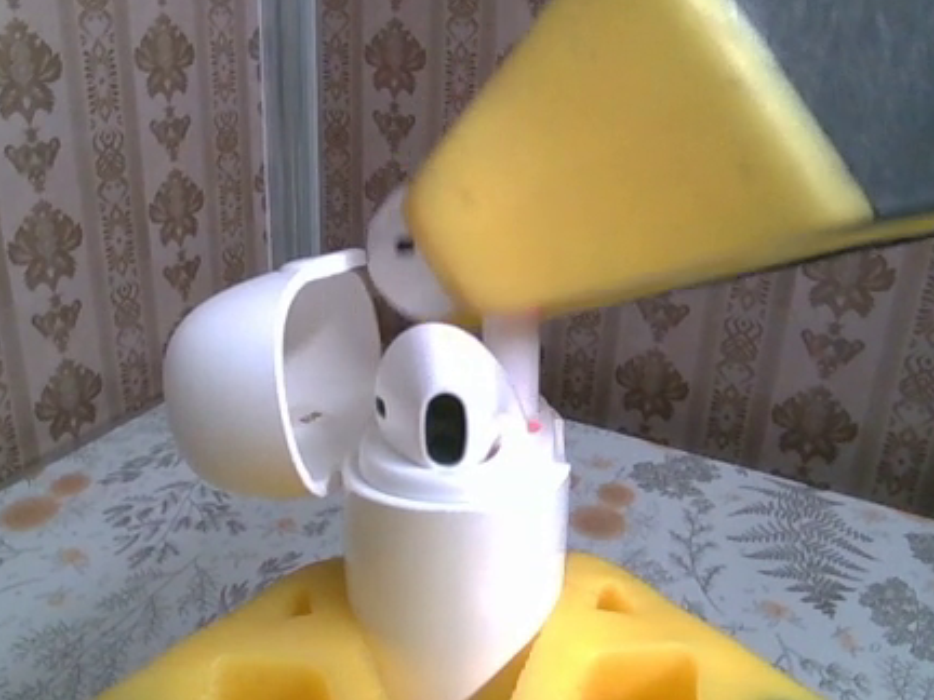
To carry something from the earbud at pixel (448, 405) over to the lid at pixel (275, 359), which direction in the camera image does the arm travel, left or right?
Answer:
Left
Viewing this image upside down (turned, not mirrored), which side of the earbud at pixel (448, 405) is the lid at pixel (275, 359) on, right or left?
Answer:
Right
